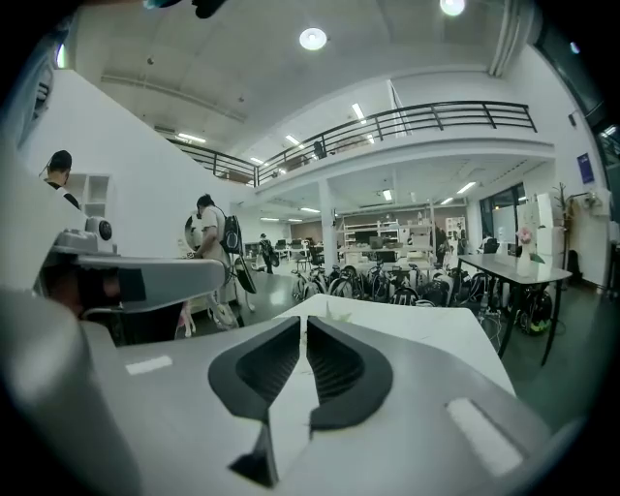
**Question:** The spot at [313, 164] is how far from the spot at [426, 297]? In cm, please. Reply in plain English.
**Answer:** I'd say 325 cm.

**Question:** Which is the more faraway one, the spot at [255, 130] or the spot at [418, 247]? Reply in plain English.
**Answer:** The spot at [255, 130], I'd say.

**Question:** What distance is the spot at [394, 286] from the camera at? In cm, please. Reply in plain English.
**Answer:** Its depth is about 171 cm.

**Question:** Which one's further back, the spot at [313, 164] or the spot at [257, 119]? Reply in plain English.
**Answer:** The spot at [257, 119] is deeper.

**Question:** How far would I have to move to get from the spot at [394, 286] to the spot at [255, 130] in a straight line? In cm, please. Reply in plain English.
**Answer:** About 601 cm.

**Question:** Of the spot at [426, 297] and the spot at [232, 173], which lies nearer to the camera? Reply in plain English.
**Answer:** the spot at [426, 297]

